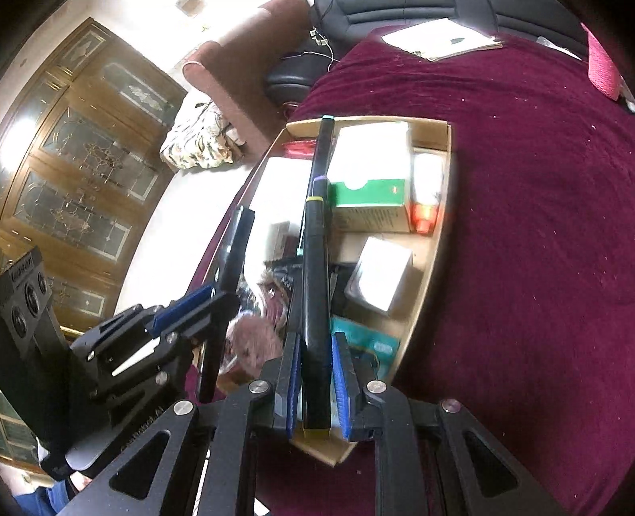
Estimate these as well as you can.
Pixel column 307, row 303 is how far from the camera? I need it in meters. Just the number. 0.120
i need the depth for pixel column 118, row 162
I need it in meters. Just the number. 1.902
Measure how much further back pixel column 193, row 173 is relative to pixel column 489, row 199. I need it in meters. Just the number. 1.993
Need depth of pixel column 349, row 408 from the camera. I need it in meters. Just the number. 0.069
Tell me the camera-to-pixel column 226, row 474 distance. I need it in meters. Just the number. 0.038
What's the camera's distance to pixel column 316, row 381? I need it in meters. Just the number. 0.103
